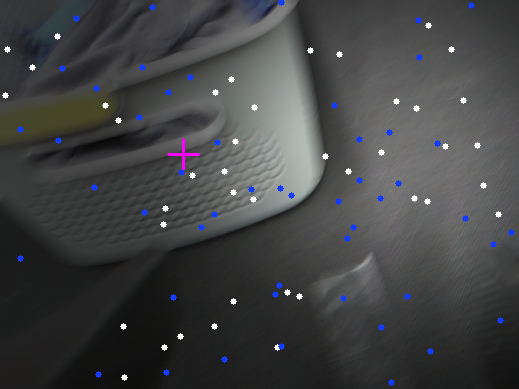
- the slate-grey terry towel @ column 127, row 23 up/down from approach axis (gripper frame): 11 millimeters up
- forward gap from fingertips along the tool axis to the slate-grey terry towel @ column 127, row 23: 368 millimeters
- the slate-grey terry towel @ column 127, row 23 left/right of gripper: left
